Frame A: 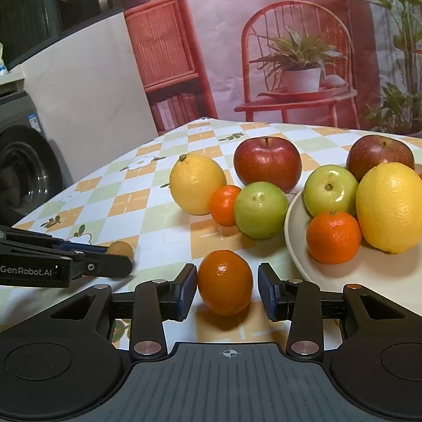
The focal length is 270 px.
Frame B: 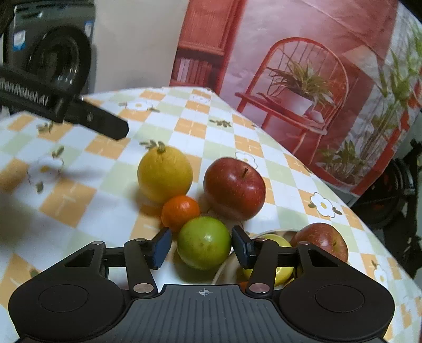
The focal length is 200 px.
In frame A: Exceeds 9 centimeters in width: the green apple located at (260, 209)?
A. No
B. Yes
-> A
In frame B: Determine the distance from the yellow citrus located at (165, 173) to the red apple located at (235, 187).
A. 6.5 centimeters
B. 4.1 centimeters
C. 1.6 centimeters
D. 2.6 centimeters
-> A
